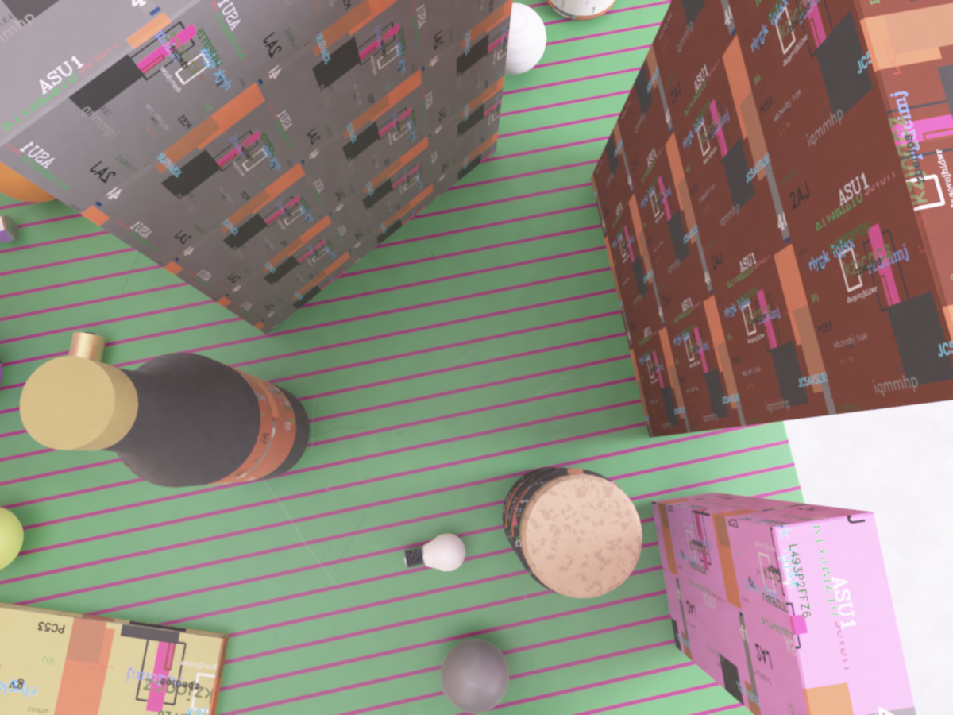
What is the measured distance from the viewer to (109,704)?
0.43 m

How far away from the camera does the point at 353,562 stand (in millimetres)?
453

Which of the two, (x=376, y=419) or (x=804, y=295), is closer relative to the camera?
(x=804, y=295)

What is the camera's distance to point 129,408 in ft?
0.81

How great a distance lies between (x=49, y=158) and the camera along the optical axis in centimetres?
21.1

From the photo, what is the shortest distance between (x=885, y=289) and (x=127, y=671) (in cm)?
44.1

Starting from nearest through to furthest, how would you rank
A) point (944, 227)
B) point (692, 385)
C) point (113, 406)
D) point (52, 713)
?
point (944, 227), point (113, 406), point (692, 385), point (52, 713)

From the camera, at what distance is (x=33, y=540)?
451mm

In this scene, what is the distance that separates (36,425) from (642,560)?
34.6cm

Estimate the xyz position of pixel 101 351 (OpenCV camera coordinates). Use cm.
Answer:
(-23.4, -0.4, 45.9)

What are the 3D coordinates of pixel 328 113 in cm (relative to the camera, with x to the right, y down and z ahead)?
(-6.0, -9.9, 29.9)

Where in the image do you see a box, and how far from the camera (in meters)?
(784,604), 0.280 meters

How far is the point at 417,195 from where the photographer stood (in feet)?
1.49

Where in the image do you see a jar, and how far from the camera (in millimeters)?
[572,531], 336 millimeters

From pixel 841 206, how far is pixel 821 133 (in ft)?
0.07

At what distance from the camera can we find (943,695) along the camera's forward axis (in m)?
1.18

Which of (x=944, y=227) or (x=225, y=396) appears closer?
(x=944, y=227)

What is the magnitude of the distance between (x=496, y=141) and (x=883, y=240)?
31.7 cm

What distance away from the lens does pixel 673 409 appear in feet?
1.33
